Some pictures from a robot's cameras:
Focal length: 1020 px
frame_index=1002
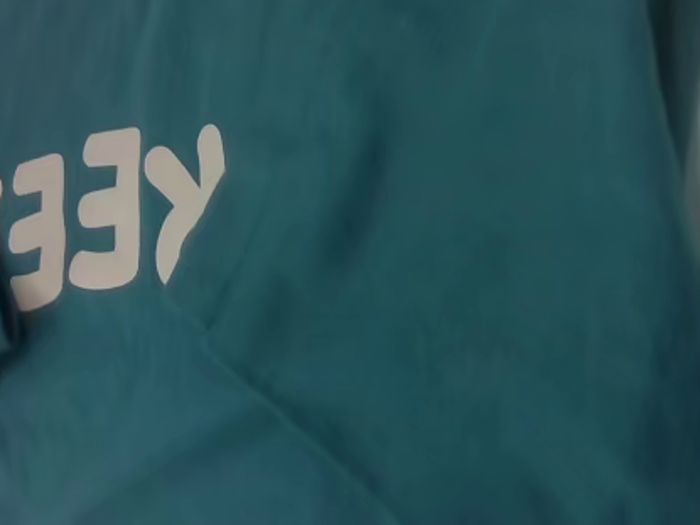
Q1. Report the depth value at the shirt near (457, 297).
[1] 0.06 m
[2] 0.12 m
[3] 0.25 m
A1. [3] 0.25 m

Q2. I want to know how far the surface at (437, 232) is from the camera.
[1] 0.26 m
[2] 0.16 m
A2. [1] 0.26 m

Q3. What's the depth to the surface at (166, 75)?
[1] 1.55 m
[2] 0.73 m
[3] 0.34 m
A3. [3] 0.34 m

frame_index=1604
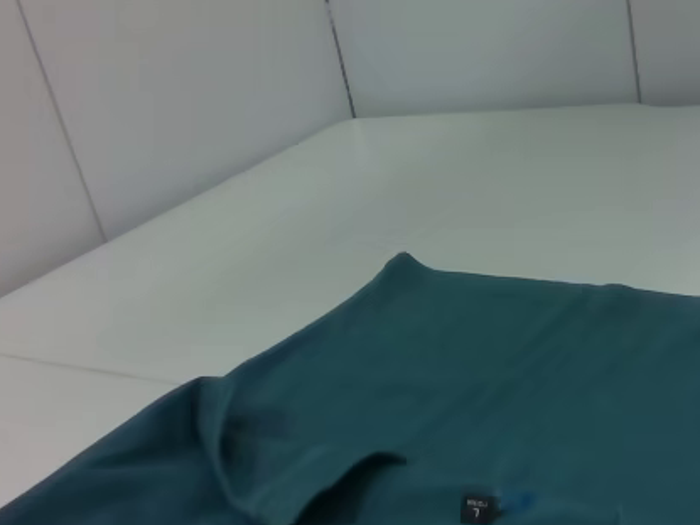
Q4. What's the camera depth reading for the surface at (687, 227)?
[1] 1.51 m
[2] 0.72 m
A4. [2] 0.72 m

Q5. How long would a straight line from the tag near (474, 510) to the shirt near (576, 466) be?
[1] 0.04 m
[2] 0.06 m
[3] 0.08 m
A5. [2] 0.06 m

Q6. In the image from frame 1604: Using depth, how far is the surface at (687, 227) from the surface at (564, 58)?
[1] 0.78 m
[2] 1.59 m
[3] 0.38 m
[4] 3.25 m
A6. [3] 0.38 m

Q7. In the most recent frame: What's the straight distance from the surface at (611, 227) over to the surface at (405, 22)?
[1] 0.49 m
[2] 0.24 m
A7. [1] 0.49 m

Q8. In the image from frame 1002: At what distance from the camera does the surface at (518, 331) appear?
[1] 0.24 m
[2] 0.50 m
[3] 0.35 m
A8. [1] 0.24 m

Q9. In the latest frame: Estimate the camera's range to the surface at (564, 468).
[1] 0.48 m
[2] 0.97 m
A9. [1] 0.48 m

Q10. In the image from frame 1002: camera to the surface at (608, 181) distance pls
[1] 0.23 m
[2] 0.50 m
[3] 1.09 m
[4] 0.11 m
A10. [1] 0.23 m

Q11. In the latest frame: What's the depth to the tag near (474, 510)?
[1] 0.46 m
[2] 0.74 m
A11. [1] 0.46 m

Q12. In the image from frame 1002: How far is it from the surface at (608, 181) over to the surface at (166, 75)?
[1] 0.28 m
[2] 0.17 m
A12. [2] 0.17 m

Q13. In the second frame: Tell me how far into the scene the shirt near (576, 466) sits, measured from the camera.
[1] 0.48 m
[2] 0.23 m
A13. [1] 0.48 m

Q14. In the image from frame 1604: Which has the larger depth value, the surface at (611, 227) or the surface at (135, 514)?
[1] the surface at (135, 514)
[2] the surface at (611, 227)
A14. [2] the surface at (611, 227)

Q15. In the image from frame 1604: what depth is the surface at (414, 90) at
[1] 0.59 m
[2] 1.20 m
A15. [2] 1.20 m

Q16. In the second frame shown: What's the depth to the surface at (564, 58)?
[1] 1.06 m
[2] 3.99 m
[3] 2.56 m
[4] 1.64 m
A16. [1] 1.06 m

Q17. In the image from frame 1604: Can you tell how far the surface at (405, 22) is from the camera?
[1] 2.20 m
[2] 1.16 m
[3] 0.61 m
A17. [2] 1.16 m

